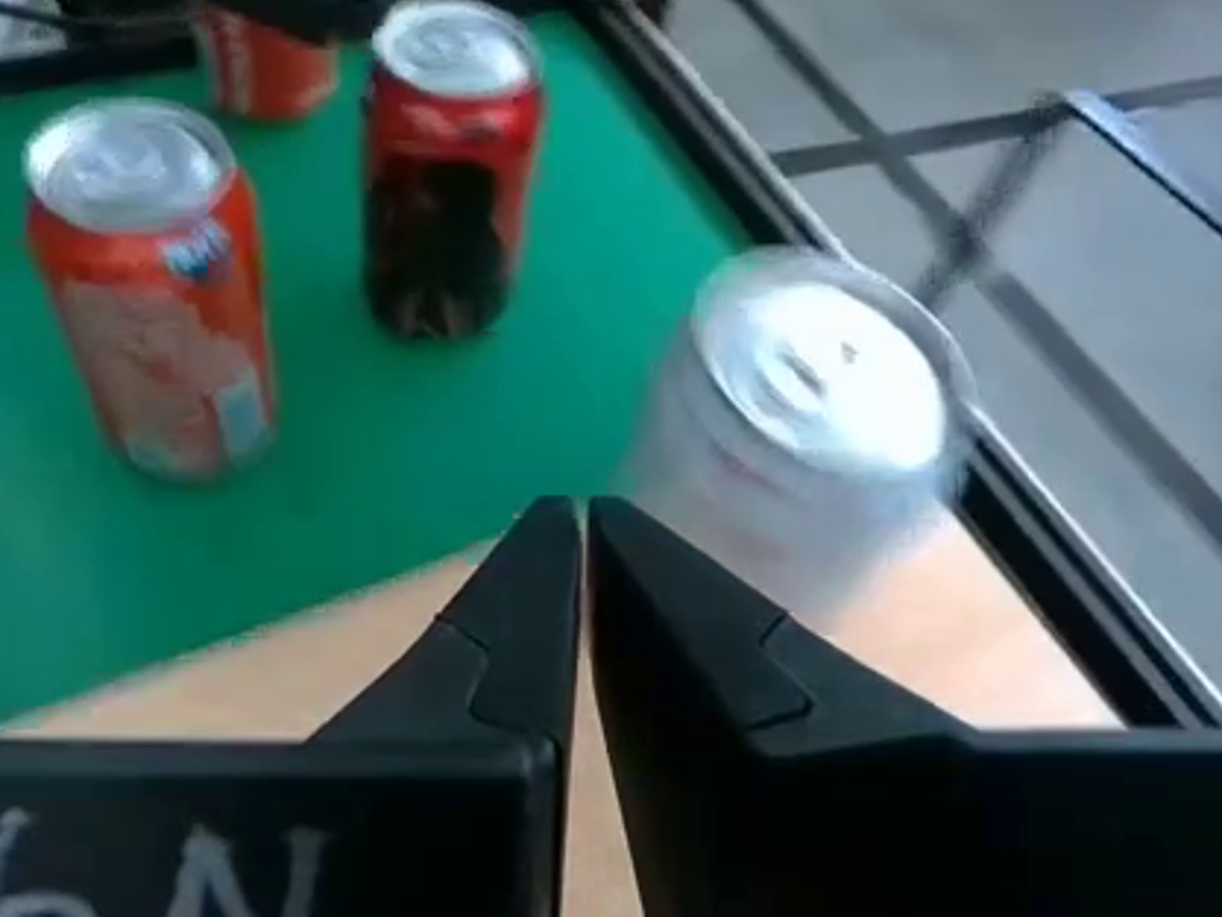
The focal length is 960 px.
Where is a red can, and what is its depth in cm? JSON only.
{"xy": [268, 68], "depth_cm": 43.8}
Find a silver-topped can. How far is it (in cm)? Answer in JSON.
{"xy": [795, 458], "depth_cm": 17.8}
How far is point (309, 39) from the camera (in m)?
0.127
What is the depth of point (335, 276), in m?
0.412
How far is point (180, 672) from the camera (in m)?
0.259
